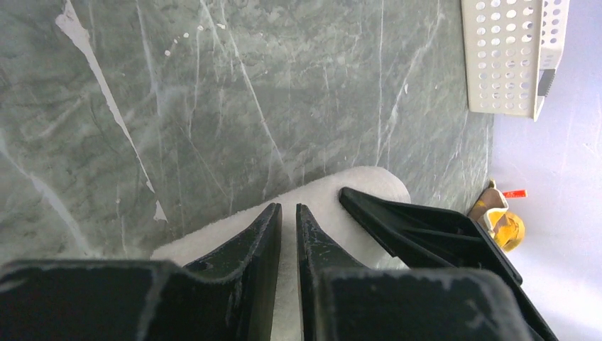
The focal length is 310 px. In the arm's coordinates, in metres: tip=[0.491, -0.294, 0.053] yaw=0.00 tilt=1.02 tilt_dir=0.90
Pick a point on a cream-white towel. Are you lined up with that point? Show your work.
Cream-white towel: pixel (370, 180)
Spot straight below the gripper: (236, 193)
Offset right in the image ≈ 0.084 m
Offset up in the image ≈ 0.002 m
Image right, in the arm's axes = (cos(yaw), sin(yaw)) = (cos(0.00), sin(0.00)) = (1.000, 0.000)
Image up, in the arm's axes = (-sin(yaw), cos(yaw)) = (0.000, 1.000)
Move = offset right × image right + offset up × image up = 0.084 × (1.000, 0.000) + 0.002 × (0.000, 1.000) = (0.084, 0.002) m
New position = tip + move = (0.491, -0.294) + (0.084, 0.002) = (0.575, -0.292) m
Distance to move = √(0.084² + 0.002²) = 0.084 m
Lined up (within 0.02 m)? 0.084 ≥ 0.02, so no
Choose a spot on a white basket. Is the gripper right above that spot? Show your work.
White basket: pixel (508, 46)
Spot straight below the gripper: (236, 193)
Offset right in the image ≈ 0.346 m
Offset up in the image ≈ 0.135 m
Image right, in the arm's axes = (cos(yaw), sin(yaw)) = (cos(0.00), sin(0.00)) = (1.000, 0.000)
Image up, in the arm's axes = (-sin(yaw), cos(yaw)) = (0.000, 1.000)
Move = offset right × image right + offset up × image up = 0.346 × (1.000, 0.000) + 0.135 × (0.000, 1.000) = (0.346, 0.135) m
New position = tip + move = (0.491, -0.294) + (0.346, 0.135) = (0.837, -0.159) m
Distance to move = √(0.346² + 0.135²) = 0.371 m
Lined up (within 0.02 m)? 0.371 ≥ 0.02, so no
